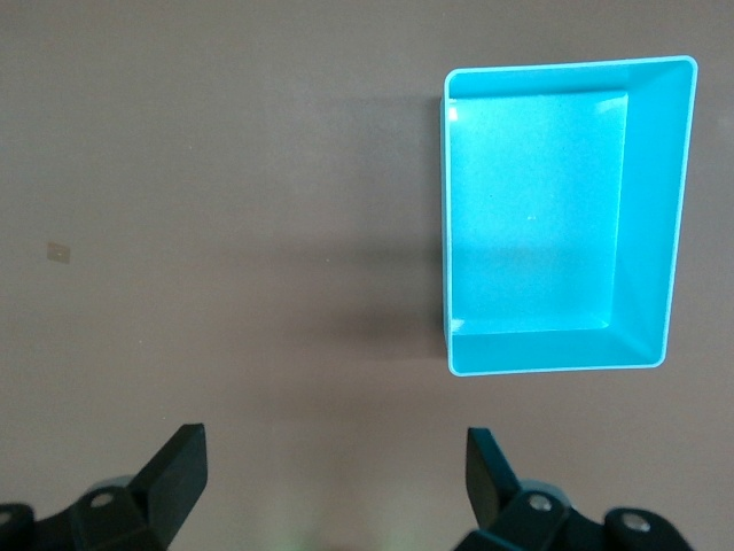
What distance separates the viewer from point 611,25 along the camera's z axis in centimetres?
50.9

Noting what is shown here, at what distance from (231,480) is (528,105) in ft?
2.131

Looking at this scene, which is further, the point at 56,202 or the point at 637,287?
the point at 56,202

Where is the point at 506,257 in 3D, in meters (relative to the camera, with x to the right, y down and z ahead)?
(0.175, -0.025, 0.569)

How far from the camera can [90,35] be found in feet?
1.703

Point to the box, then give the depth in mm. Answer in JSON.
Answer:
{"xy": [649, 218], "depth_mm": 504}

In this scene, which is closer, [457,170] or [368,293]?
[457,170]

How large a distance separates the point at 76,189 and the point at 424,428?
1.833 feet

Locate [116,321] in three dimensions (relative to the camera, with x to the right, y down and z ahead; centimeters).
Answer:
(-34.3, 6.0, 59.6)

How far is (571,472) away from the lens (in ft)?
2.088

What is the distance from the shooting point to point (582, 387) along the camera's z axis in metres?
0.608

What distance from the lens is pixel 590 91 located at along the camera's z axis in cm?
52.1

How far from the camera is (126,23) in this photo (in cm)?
51.6

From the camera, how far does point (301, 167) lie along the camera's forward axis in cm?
54.9

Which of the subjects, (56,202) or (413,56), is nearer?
(413,56)

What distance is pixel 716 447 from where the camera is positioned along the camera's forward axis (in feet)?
2.049

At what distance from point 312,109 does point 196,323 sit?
1.037 feet

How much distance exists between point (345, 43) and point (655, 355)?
50.1cm
